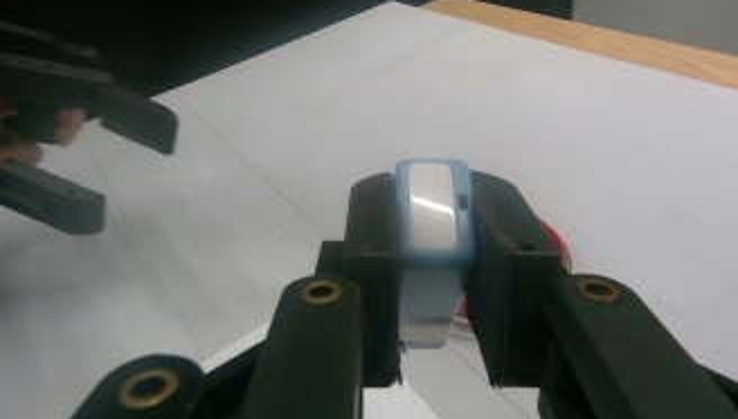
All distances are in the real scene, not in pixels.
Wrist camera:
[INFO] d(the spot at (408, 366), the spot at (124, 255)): 20 cm
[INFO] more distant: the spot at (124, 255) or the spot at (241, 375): the spot at (124, 255)
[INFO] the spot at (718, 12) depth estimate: 136 cm
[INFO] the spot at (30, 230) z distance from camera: 36 cm
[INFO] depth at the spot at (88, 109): 25 cm
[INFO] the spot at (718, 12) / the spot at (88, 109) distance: 170 cm
